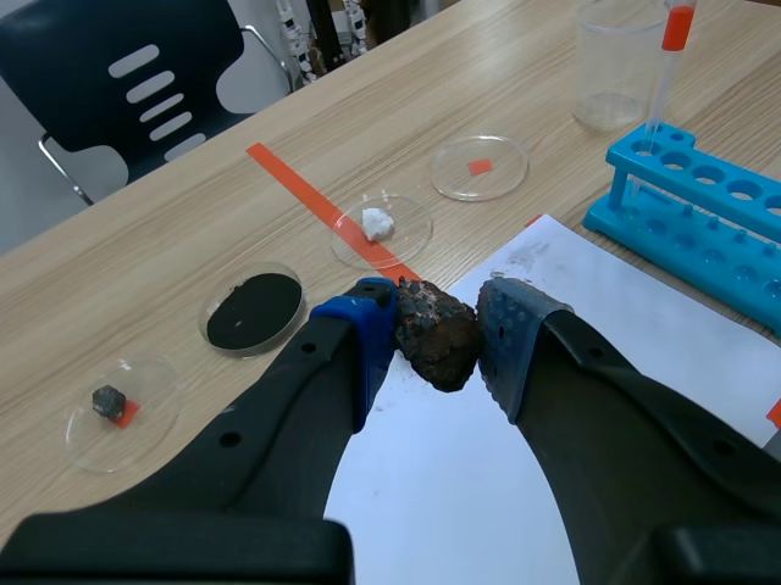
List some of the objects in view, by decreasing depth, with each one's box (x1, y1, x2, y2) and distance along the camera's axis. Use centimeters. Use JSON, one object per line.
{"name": "black chair", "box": [0, 0, 273, 205], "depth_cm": 102.5}
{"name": "orange tape strip", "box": [467, 158, 493, 176], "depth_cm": 45.9}
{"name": "clear petri dish", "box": [431, 135, 530, 201], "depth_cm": 45.8}
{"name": "clear petri dish", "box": [331, 193, 433, 269], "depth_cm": 42.7}
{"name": "white chunk", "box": [361, 208, 394, 241], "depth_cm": 41.8}
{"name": "orange tape strip", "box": [248, 144, 420, 283], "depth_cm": 41.3}
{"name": "clear plastic beaker", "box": [574, 0, 670, 130], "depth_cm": 40.8}
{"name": "black powder", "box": [207, 273, 303, 351], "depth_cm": 39.6}
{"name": "clear petri dish", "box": [199, 262, 306, 358], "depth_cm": 39.4}
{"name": "orange tape strip", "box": [112, 400, 140, 430], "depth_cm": 36.2}
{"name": "clear petri dish", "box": [66, 357, 182, 473], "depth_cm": 34.9}
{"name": "blue test tube rack", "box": [583, 124, 781, 336], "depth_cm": 34.8}
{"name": "white paper sheet", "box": [326, 216, 781, 585], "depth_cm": 28.6}
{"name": "test tube", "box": [631, 0, 697, 205], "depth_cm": 26.7}

